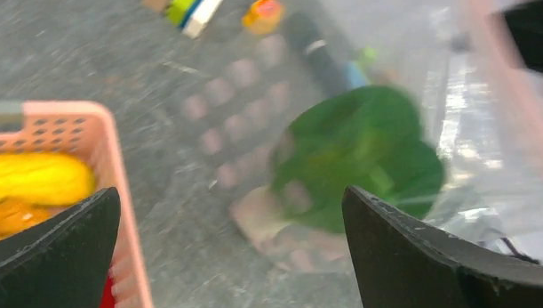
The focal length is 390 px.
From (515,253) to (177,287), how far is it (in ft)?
2.119

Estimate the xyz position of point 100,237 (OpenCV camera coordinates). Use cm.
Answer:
(-5.6, 2.7, 12.2)

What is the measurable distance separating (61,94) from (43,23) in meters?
0.094

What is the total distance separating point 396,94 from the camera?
26.4cm

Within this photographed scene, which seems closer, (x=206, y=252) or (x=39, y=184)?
(x=39, y=184)

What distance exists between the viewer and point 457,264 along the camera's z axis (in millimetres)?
80

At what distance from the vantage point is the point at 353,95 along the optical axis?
27.2 cm

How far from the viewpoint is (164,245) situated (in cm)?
37.8

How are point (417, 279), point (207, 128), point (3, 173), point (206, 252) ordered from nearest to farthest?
1. point (417, 279)
2. point (3, 173)
3. point (206, 252)
4. point (207, 128)

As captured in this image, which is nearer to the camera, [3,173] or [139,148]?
[3,173]

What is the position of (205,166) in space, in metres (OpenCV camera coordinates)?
(-0.077, 0.015, 0.443)

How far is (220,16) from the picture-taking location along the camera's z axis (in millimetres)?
573

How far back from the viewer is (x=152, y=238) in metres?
0.373

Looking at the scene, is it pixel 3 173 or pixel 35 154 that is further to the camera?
pixel 35 154

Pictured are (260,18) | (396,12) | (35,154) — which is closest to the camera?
(35,154)

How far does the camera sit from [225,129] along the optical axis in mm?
484

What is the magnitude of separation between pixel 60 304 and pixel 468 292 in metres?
0.093

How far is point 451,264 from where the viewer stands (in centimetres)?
8.1

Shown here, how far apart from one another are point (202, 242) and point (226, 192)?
6.8 centimetres

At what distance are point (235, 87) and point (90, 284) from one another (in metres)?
0.433

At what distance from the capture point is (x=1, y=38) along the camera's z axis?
1.213 feet

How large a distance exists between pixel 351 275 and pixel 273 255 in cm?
12.8

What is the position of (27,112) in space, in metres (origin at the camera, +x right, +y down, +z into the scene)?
(-0.185, -0.031, 0.274)
